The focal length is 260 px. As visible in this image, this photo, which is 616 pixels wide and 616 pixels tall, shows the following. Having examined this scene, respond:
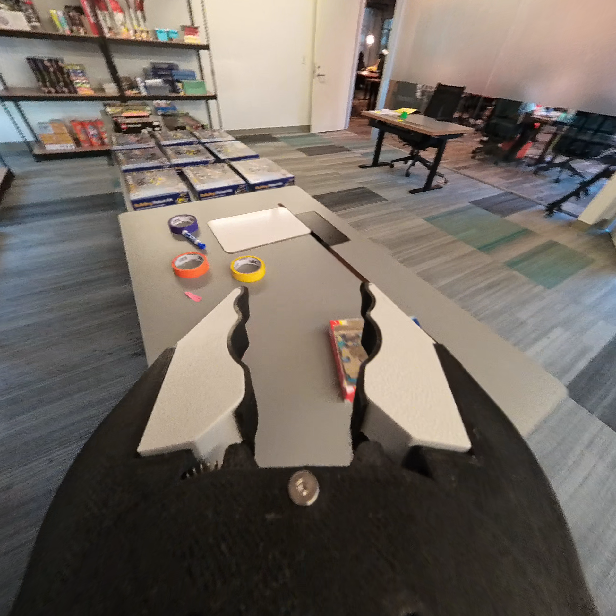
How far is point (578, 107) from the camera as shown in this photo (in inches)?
110.84

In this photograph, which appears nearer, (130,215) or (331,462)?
(331,462)

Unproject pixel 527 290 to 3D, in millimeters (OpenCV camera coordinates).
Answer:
(1715, -134, 2018)

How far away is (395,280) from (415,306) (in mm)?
111

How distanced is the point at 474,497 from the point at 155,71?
17.452ft

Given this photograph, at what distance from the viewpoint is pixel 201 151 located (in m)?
1.499

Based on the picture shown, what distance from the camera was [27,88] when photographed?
10.468 ft

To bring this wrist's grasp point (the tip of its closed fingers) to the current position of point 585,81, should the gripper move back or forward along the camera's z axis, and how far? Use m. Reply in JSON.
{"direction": "forward", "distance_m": 2.550}

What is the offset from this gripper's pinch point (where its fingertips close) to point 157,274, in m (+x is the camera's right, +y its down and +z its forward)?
(-0.427, -0.083, 0.581)

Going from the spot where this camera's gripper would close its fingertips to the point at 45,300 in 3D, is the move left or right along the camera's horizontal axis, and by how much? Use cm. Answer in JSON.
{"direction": "left", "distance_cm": 166.0}

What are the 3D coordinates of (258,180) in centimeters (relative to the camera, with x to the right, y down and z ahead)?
(-23.6, -60.6, 123.1)

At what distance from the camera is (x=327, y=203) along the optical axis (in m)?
2.931

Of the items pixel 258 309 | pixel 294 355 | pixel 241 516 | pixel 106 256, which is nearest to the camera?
pixel 241 516

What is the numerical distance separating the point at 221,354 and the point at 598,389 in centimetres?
215.8

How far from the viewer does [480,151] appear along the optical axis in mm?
4759

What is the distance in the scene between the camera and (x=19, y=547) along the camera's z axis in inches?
33.76

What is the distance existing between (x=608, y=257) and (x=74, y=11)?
612.1 cm

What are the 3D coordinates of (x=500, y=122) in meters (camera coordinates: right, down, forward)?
(3.093, -2.985, 4.163)

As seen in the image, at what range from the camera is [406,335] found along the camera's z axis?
0.313 ft

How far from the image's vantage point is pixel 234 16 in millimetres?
3760

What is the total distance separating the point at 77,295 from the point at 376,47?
6600 mm

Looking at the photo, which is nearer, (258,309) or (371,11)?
(258,309)

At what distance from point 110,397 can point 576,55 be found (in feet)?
16.495

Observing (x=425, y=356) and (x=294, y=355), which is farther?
(x=294, y=355)

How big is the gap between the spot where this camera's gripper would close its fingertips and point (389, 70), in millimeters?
6046

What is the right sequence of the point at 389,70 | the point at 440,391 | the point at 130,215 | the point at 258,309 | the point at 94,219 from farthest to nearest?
the point at 389,70
the point at 94,219
the point at 130,215
the point at 258,309
the point at 440,391

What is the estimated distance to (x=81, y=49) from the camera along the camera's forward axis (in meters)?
3.269
